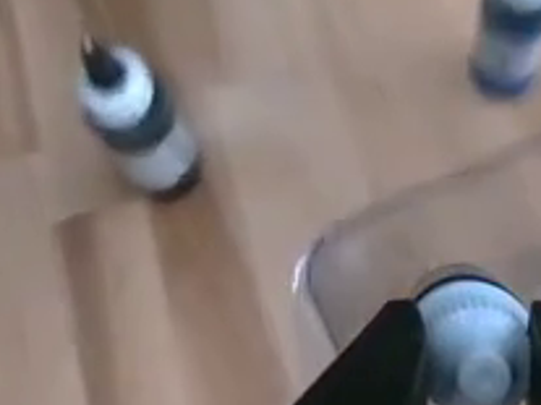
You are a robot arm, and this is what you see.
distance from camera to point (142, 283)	0.411 meters
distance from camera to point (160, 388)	0.393 meters
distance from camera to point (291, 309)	0.397 meters
